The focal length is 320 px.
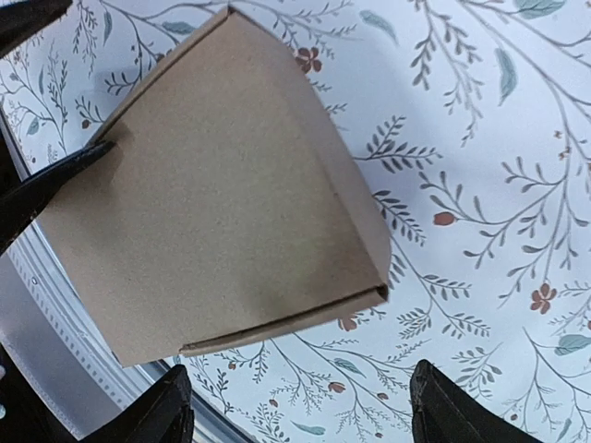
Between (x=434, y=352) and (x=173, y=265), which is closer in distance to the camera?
(x=173, y=265)

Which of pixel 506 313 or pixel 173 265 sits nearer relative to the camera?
pixel 173 265

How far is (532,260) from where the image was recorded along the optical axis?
13.3cm

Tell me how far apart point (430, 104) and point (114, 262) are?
0.541 ft

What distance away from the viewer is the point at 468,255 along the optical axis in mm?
144

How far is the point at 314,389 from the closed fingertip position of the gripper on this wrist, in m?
0.123

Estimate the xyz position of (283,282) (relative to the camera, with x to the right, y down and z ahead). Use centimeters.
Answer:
(-0.5, 2.2, 10.8)

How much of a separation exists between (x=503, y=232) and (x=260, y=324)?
12.4 cm

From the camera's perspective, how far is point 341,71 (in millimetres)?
138

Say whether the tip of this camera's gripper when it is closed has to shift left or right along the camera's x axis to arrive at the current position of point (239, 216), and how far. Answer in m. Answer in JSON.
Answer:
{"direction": "left", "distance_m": 0.021}

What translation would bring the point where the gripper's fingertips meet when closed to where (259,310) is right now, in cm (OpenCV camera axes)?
(-1.5, -1.9, 2.1)

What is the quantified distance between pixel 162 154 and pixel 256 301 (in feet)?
0.212

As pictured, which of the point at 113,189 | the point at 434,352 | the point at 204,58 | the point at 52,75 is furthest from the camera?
the point at 52,75

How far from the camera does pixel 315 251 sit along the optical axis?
0.102m

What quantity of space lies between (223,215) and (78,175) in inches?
3.23

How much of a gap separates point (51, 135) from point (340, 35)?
25.1 centimetres

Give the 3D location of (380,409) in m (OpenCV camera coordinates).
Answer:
(0.058, 0.132, 0.187)

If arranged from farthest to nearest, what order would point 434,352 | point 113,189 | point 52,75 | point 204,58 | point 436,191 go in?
1. point 52,75
2. point 434,352
3. point 436,191
4. point 113,189
5. point 204,58

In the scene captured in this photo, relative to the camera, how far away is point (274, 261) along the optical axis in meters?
0.107

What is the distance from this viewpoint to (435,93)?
0.421 feet

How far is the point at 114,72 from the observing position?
0.175 metres

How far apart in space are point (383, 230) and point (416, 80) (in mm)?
72

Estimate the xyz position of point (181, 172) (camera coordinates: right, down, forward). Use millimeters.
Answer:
(-42, -17, 108)

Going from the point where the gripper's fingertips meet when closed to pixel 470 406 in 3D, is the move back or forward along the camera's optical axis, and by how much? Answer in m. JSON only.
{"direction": "back", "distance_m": 0.033}

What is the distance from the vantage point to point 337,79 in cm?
14.0

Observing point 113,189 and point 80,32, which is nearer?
point 113,189

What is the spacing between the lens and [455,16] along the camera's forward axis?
0.114m
